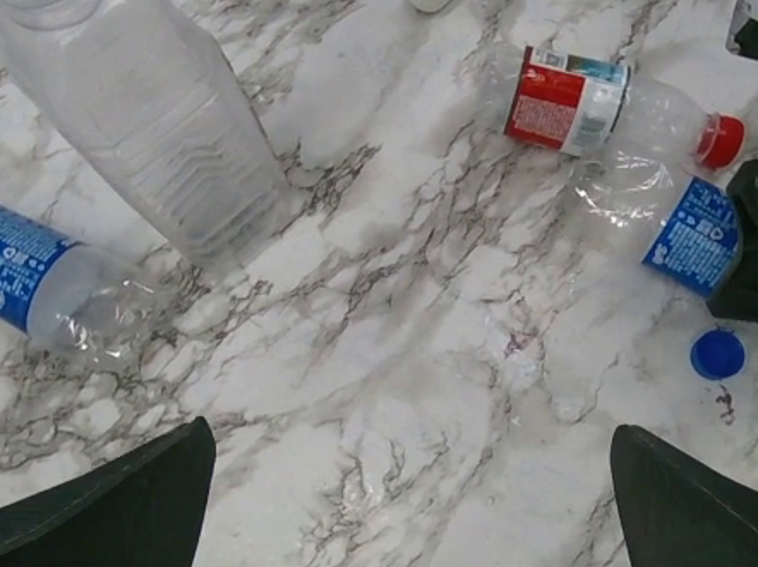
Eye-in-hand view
For alignment with the loose blue cap, what lateral step should the arm take? In metres, please. Return JSON. Positive means left. -> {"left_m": -0.178}
how far ahead of the gripper tips is the loose blue cap along its axis
In metres, please. Return JSON. -> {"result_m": 0.186}
how far forward must the claw go to be level with the red-label bottle
In metres, please. Return JSON. -> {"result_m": 0.301}
To get my fingers lined up with the red-label bottle, which way and how far do I move sideways? In metres, please. Return JSON. Positive means left. -> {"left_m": -0.088}
